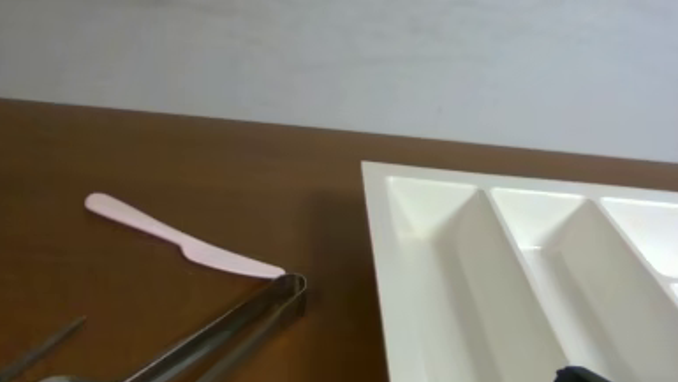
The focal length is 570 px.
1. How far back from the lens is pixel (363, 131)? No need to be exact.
64 cm
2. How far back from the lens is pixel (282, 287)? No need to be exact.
38 cm
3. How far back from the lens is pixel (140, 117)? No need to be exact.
60 cm
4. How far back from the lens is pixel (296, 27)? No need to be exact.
58 cm
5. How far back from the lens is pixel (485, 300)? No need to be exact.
39 cm
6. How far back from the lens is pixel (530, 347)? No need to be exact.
32 cm
